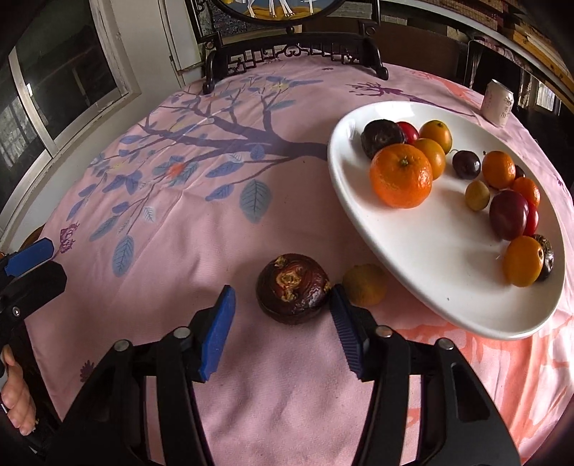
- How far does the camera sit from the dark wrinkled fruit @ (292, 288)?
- 0.110 metres
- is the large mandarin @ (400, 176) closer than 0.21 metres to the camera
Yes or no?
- yes
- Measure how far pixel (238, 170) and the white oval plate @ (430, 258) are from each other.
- 0.172 metres
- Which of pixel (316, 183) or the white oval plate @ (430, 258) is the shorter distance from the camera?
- the white oval plate @ (430, 258)
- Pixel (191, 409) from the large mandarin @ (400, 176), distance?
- 0.150 metres
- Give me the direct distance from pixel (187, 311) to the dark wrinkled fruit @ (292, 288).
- 0.071 metres
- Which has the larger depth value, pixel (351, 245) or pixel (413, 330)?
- pixel (351, 245)
